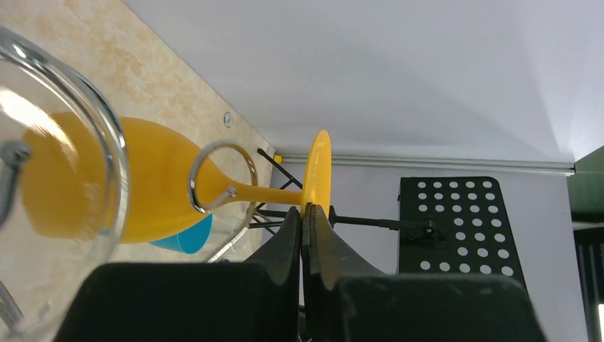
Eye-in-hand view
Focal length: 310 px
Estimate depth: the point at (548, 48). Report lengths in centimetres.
48.1 cm.
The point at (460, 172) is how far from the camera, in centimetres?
99.5 cm.
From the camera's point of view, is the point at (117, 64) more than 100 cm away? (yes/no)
No.
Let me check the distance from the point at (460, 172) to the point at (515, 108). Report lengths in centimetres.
36.4 cm.
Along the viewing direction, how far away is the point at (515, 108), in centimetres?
66.1 cm.
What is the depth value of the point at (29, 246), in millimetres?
369 mm.
